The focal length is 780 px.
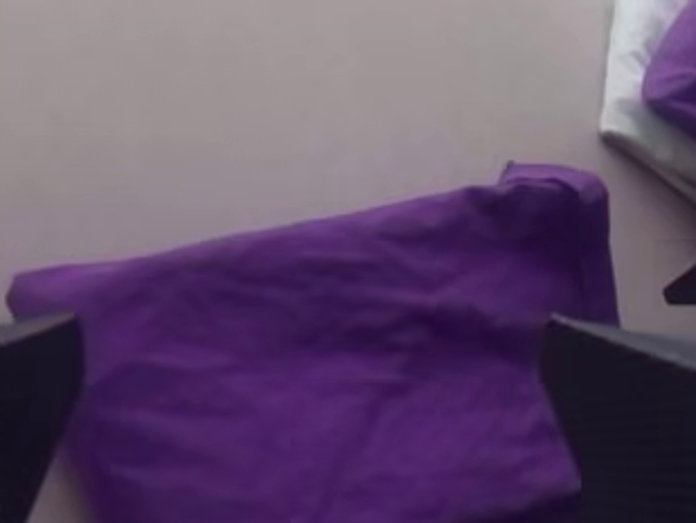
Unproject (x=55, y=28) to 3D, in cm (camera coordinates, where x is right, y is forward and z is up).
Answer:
(-15.0, 36.4, 11.6)

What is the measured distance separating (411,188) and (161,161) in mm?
147

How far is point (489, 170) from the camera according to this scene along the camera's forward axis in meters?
0.48

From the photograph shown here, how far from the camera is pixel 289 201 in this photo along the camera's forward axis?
0.40 m

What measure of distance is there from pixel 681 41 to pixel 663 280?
191mm

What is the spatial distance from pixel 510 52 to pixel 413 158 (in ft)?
0.51

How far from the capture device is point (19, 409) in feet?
0.29

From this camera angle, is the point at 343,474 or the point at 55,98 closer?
the point at 343,474

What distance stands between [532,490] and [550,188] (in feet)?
0.47

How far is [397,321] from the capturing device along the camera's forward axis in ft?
1.10

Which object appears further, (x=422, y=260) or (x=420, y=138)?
(x=420, y=138)

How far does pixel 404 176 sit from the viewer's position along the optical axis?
444 mm

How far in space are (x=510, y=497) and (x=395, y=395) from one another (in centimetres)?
6.8

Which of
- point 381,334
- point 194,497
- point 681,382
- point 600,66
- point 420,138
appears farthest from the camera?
point 600,66

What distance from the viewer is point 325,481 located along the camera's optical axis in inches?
11.55

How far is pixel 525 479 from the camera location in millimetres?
329

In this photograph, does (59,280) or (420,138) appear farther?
(420,138)

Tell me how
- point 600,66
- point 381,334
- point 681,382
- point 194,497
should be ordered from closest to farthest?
point 681,382 → point 194,497 → point 381,334 → point 600,66

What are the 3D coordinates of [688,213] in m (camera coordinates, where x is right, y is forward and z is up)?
(0.274, 0.584, 0.032)

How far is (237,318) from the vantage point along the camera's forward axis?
309 millimetres

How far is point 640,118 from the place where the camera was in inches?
21.99

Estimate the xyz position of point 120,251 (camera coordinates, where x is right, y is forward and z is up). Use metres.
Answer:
(-0.102, 0.339, 0.003)

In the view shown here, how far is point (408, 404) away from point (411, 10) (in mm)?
296
